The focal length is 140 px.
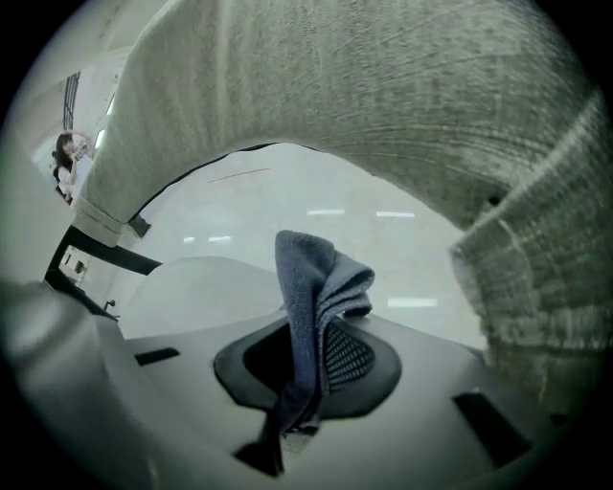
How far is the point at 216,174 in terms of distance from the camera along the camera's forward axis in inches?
60.14

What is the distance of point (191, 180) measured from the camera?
1.675 meters
